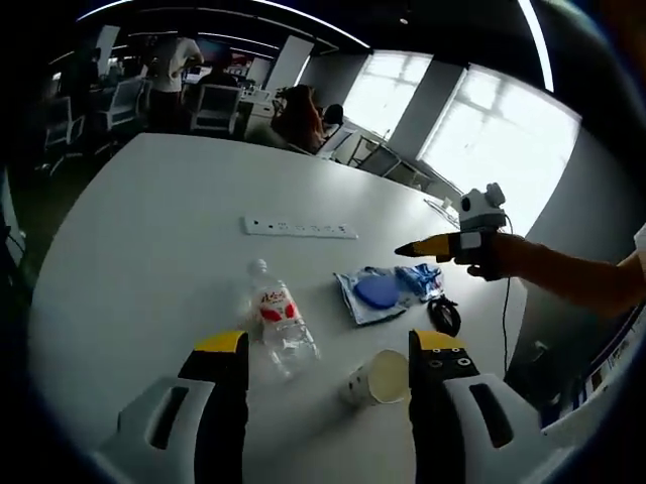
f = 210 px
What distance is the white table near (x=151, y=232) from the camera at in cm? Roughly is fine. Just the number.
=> 29
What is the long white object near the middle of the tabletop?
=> It is a power strip.
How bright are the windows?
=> Very bright, overexposed
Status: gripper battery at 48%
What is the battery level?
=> The gripper battery is at 48%.
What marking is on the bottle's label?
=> The label has red markings on it.
